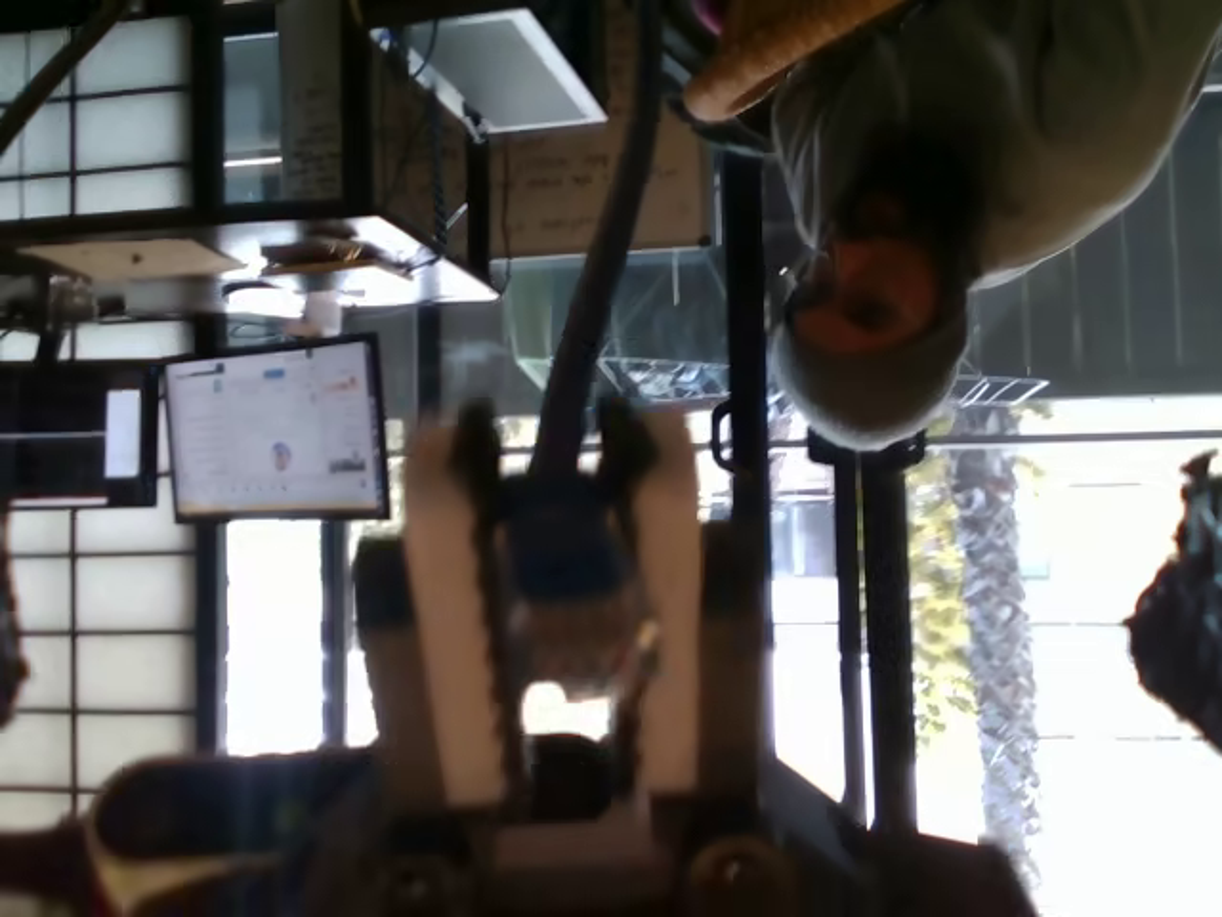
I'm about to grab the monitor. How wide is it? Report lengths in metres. 0.31m
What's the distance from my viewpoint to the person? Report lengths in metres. 1.19m
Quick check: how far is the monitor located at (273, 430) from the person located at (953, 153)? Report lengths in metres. 1.36m
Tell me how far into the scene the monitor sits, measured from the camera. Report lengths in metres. 2.12m
